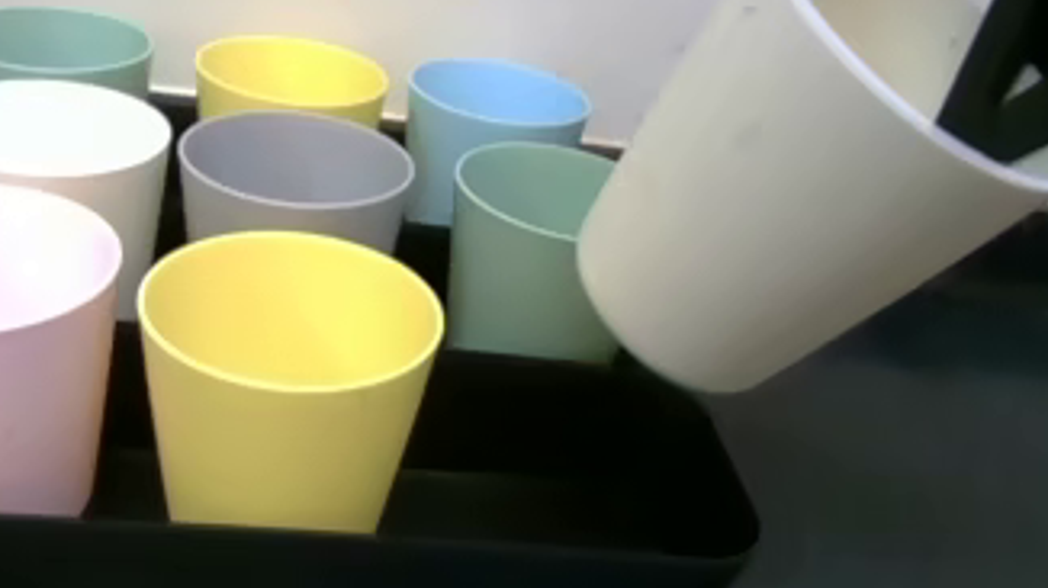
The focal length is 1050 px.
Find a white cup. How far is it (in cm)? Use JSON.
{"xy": [808, 184], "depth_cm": 19.1}
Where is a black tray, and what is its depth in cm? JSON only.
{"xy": [387, 573], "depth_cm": 27.0}
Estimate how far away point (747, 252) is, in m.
0.206
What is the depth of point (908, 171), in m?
0.182
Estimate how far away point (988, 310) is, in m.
0.533
